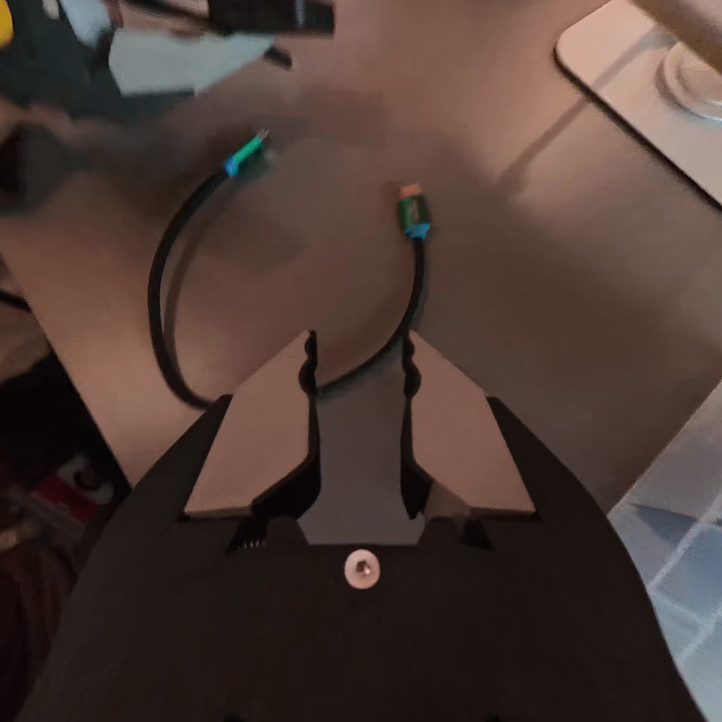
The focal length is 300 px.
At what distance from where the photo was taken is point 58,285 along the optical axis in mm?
213

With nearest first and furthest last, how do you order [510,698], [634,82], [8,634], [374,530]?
[510,698], [374,530], [8,634], [634,82]

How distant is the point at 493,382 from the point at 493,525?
15.9 cm

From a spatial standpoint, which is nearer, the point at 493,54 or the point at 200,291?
the point at 200,291

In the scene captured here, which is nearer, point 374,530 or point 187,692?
point 187,692

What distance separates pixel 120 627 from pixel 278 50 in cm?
35.0

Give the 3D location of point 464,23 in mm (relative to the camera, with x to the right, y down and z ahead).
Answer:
(92, -297, 267)

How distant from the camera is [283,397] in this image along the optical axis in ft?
0.30

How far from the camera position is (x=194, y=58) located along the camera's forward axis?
7.14 inches

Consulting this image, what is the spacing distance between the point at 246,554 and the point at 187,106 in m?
0.33

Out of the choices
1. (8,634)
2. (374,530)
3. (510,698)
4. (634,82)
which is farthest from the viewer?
(634,82)

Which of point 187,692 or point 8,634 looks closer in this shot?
point 187,692

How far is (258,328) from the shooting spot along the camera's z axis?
0.690 feet

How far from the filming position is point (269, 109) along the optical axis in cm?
24.6

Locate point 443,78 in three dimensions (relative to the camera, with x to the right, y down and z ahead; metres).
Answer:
(0.069, -0.237, 0.255)

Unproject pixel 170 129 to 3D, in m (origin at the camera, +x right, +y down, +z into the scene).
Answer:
(-0.151, -0.184, 0.241)

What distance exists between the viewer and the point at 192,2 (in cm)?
21.0

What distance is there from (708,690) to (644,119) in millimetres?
388

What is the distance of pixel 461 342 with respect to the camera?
0.691ft

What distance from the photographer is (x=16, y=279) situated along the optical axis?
8.43 inches

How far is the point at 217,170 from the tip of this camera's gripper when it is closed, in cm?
19.1

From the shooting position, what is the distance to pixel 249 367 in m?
0.20

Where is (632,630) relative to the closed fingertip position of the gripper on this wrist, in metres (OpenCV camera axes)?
(0.042, 0.055, -0.106)

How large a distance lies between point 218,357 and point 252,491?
161 millimetres

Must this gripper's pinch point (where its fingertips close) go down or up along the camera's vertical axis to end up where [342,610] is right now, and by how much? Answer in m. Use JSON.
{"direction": "down", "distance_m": 0.051}

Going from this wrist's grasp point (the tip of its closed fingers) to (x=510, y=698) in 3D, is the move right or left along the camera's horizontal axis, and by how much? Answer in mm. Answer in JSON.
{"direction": "right", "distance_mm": 19}

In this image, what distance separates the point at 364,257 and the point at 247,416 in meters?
0.17
